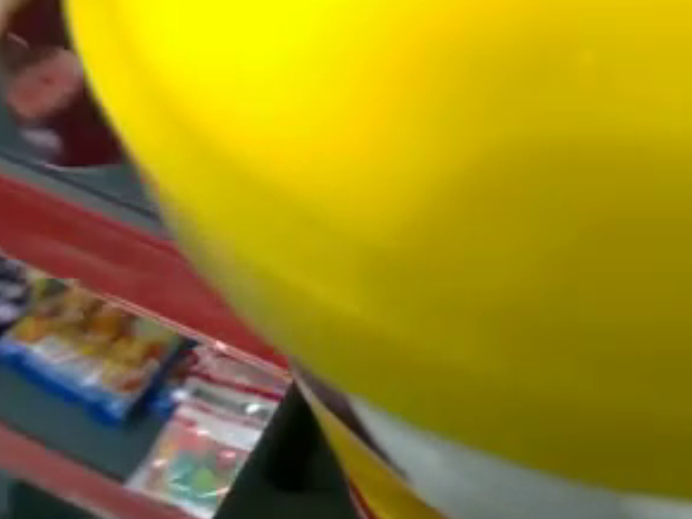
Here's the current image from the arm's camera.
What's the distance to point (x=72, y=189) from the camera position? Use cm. 37.7 centimetres
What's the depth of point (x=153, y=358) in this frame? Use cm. 78.2 centimetres
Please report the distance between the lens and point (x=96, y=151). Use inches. 14.6 inches
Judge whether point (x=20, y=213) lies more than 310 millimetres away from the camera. yes
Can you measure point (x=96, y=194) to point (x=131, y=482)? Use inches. 17.0 inches
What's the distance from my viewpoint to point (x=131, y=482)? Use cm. 73.3 centimetres
